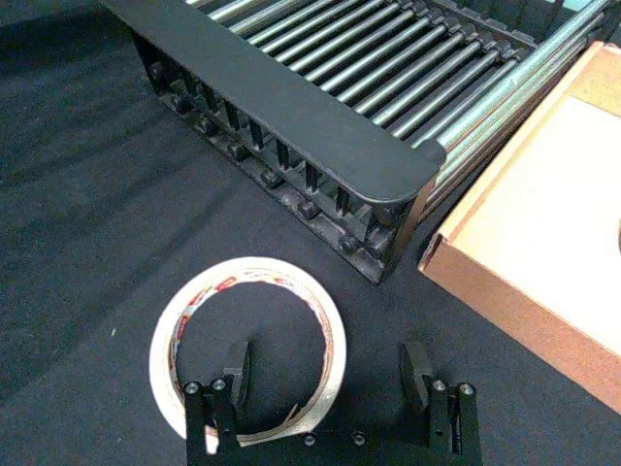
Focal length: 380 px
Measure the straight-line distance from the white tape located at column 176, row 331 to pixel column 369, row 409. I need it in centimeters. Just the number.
10.0

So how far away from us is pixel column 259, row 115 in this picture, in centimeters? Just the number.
15.0

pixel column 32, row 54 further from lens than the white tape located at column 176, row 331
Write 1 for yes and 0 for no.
1

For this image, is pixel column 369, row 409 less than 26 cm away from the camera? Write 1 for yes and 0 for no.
1

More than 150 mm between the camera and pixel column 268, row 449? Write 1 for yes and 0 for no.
0

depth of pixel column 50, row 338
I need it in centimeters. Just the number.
19.4

